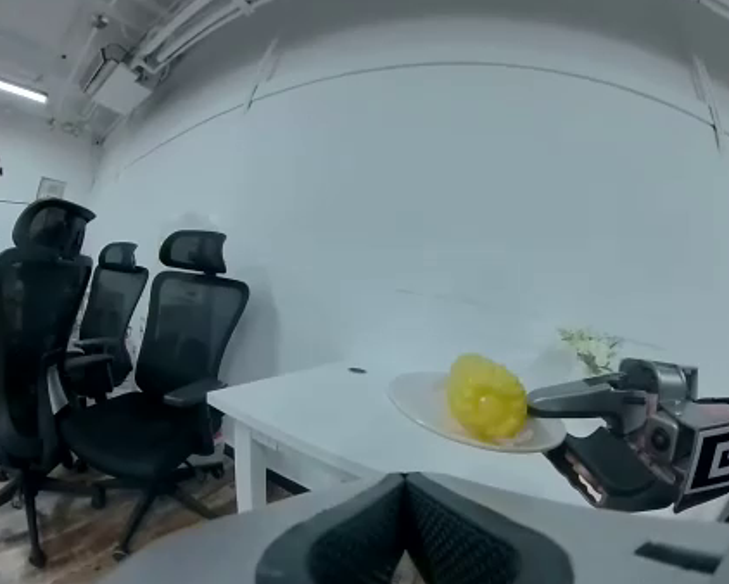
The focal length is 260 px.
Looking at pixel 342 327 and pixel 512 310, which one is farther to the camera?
pixel 342 327

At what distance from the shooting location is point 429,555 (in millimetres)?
64

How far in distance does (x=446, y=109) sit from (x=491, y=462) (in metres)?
1.324

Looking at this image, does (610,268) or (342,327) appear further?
(342,327)

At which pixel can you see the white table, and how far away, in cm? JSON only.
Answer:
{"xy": [311, 410], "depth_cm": 52.3}

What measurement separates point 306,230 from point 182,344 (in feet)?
2.576

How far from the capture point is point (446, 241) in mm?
968

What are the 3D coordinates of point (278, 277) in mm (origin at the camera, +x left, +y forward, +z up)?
(418, 1286, 79)

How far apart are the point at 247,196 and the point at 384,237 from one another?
0.918m

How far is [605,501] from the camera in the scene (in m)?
0.101

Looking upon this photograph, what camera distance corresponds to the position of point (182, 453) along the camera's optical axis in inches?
29.42

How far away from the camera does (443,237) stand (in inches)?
38.39

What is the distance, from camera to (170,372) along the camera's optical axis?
1.053m

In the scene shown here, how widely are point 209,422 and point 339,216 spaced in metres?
0.988

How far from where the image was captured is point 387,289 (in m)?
1.038

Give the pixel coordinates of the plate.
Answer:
(429, 417)

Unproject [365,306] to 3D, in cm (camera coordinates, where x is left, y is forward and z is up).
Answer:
(-0.3, 106.8, -5.9)

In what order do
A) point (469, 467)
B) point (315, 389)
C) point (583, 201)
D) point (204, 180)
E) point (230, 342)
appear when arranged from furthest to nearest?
point (204, 180)
point (230, 342)
point (583, 201)
point (315, 389)
point (469, 467)

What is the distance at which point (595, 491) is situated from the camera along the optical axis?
0.371 ft
